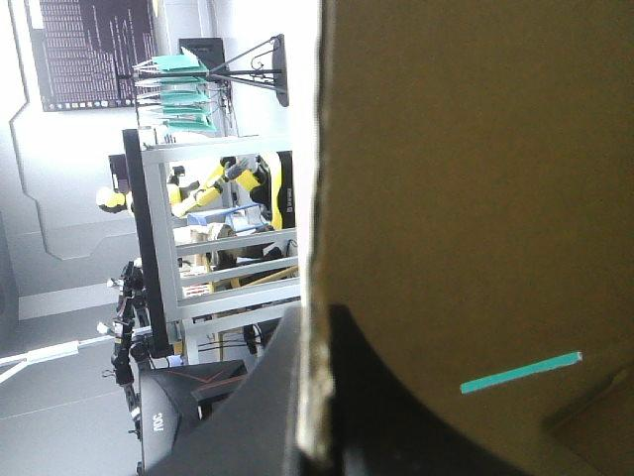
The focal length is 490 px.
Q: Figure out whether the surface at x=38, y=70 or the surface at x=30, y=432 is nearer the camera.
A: the surface at x=30, y=432
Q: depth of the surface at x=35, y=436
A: around 3.20 metres
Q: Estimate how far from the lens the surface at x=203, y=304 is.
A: around 1.59 metres
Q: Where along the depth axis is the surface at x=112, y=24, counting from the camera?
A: around 3.93 metres
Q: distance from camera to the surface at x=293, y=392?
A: around 0.08 metres
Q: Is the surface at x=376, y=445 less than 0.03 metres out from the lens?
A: no
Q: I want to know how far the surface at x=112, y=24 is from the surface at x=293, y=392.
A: around 4.44 metres
